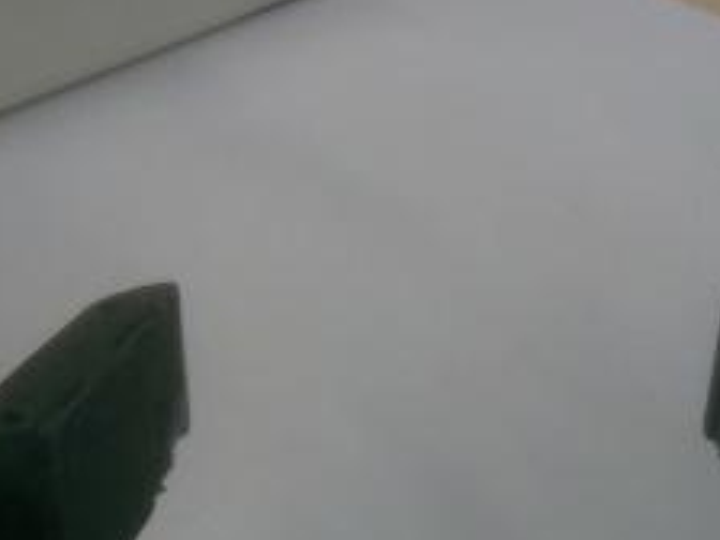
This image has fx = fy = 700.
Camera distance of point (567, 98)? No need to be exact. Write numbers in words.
thirty-four centimetres
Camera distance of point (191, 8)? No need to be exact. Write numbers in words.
thirty-seven centimetres
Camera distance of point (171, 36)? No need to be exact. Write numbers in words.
thirty-seven centimetres
